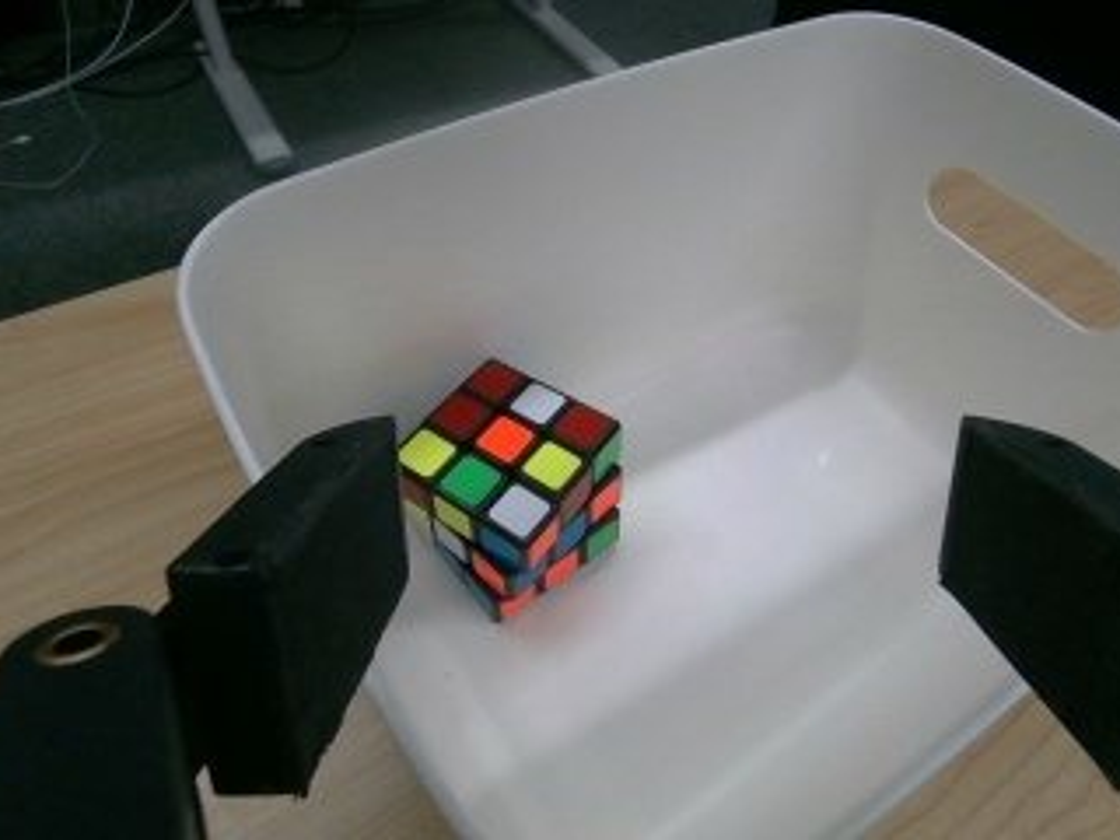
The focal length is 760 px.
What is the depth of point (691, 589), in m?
0.286
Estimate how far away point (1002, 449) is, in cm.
8.7
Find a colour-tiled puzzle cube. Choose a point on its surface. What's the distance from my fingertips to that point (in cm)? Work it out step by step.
Where the fingertips would meet: pixel (663, 471), depth ≈ 11.4 cm
Colour-tiled puzzle cube: pixel (512, 477), depth ≈ 24.0 cm
Forward = object depth − fingertip depth = 24.0 − 11.4 = 12.6 cm
Right of the fingertips ≈ -3.7 cm
Down from the fingertips ≈ 1.0 cm
Distance = √(forward² + right² + down²) = √(12.6² + (-3.7)² + 1.0²) = 13.2 cm
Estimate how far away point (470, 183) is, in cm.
22.1
